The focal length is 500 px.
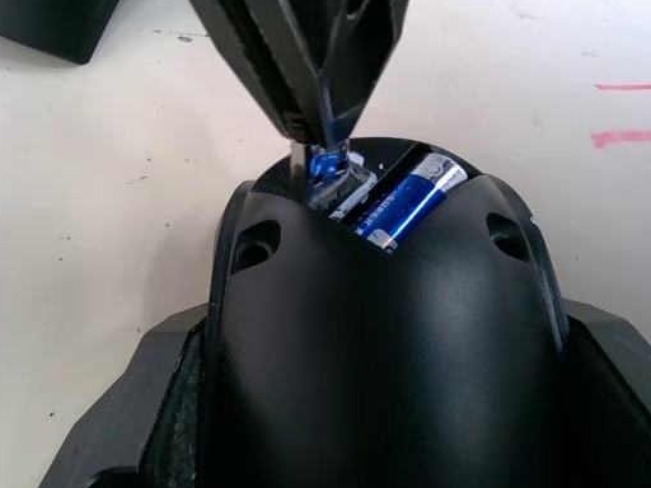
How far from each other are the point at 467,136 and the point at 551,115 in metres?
0.03

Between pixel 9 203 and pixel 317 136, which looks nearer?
pixel 317 136

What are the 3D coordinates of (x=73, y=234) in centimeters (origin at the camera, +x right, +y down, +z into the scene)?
(-5.9, -0.2, 11.7)

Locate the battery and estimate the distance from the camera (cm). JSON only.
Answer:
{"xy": [403, 203], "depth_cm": 8.9}

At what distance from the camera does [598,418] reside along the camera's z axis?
2.75 inches

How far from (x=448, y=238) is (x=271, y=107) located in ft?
0.12

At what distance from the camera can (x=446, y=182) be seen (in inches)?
3.68

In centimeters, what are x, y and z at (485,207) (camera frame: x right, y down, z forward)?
(2.9, -0.6, 9.0)

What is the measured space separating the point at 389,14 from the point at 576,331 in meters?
0.06

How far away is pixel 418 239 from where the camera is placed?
3.28 inches

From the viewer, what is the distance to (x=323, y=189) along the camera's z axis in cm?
9.2

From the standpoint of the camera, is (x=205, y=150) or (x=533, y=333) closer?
(x=533, y=333)

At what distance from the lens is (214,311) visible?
0.08 meters

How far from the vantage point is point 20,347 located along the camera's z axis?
4.00 inches

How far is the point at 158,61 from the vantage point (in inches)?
5.88

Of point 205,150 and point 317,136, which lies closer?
point 317,136

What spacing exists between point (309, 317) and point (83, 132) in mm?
95

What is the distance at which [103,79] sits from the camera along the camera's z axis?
0.477 feet
